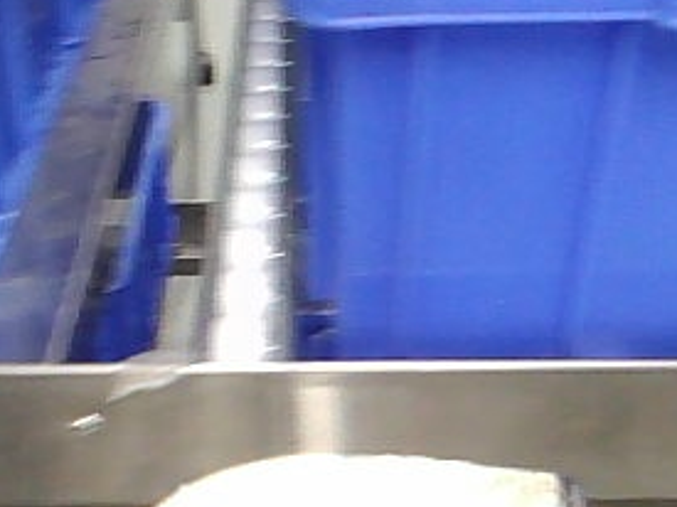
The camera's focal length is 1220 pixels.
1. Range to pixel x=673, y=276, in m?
0.459 metres
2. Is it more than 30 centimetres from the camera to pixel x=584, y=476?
Yes
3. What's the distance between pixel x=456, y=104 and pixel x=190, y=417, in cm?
15.8 centimetres
